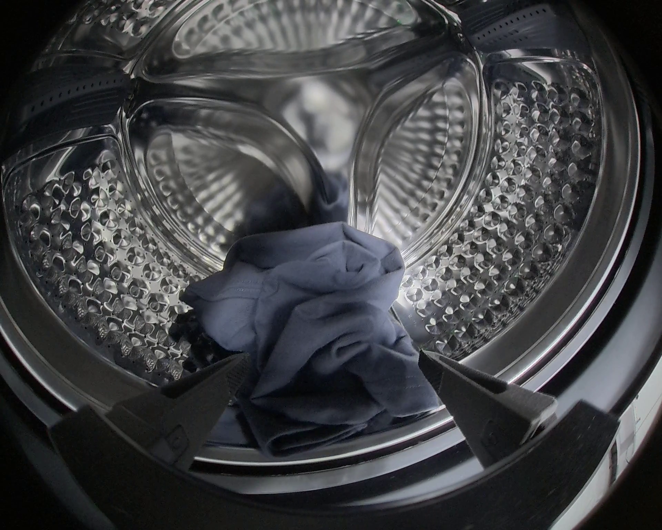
**Question:** What's the distance to the spot at pixel (x=310, y=125) from the camera position?
(A) 157 mm (B) 259 mm
**Answer:** A

**Question:** Let me check the distance from the spot at pixel (x=232, y=331) to the spot at pixel (x=269, y=205).
(A) 458 mm (B) 147 mm (C) 808 mm (D) 259 mm
**Answer:** B

**Question:** Does the gap between the lens and the spot at pixel (x=272, y=252) exceed 70 mm?
(A) No (B) Yes
**Answer:** B

**Question:** What's the range from the camera to the spot at pixel (x=232, y=331)?
(A) 593 mm (B) 128 mm (C) 1274 mm (D) 276 mm
**Answer:** B

**Question:** What depth would a depth sensor at the camera report for the spot at pixel (x=201, y=286)?
(A) 155 mm (B) 238 mm
**Answer:** A

**Question:** Need depth of the spot at pixel (x=269, y=205) from the camera.
(A) 204 mm (B) 119 mm
**Answer:** A

